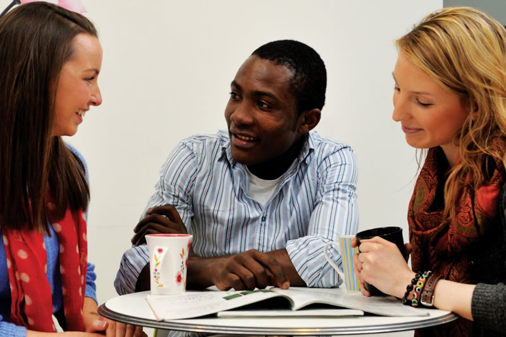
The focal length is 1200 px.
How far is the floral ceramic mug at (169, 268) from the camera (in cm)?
212.6
